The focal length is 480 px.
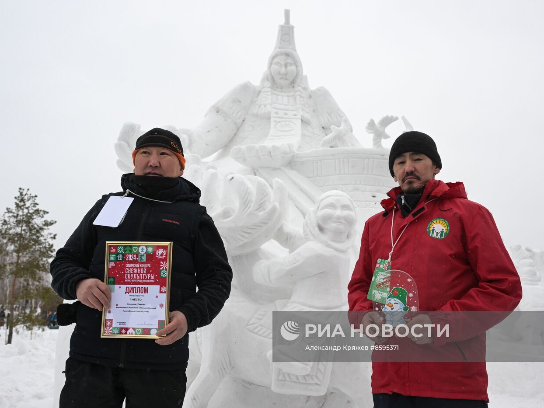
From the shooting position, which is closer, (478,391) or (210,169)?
(478,391)

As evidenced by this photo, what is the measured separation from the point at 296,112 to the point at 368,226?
12.8 feet

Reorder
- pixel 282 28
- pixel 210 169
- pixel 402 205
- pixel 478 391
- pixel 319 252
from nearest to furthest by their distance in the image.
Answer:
pixel 478 391 < pixel 402 205 < pixel 319 252 < pixel 210 169 < pixel 282 28

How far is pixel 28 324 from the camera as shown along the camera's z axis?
13.7 metres

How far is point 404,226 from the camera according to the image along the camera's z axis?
172 cm

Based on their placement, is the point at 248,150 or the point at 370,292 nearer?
the point at 370,292

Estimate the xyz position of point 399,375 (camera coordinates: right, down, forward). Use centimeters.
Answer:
(42, 56, 157)

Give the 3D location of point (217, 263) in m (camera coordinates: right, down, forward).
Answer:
(-0.19, 0.20, 1.66)

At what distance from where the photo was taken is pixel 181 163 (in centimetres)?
184

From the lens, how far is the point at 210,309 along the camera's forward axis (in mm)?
1573

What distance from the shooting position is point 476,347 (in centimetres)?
154

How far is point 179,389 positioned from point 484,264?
104 cm

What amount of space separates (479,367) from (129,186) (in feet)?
4.29

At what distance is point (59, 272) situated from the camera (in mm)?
1564

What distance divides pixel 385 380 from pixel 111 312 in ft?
3.01

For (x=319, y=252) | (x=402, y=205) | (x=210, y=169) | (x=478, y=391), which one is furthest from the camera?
(x=210, y=169)

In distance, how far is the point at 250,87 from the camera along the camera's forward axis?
226 inches

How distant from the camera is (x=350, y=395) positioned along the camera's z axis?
2.71 m

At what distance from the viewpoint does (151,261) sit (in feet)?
5.00

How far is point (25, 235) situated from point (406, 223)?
43.6ft

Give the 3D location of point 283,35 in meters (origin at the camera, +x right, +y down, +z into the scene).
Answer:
(0.13, -2.03, 5.79)

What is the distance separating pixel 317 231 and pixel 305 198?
200 cm

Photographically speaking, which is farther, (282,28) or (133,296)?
(282,28)
